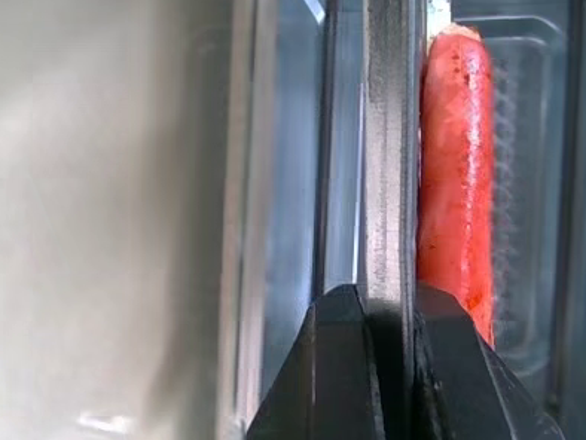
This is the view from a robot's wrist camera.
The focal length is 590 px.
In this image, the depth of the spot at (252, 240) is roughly 20.0 centimetres.
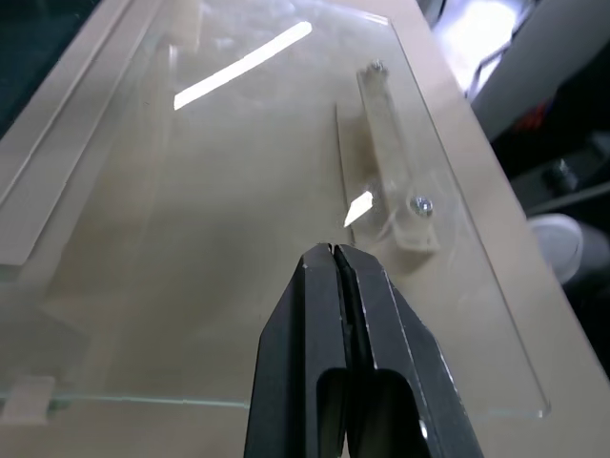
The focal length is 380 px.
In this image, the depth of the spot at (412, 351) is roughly 6.2 centimetres.
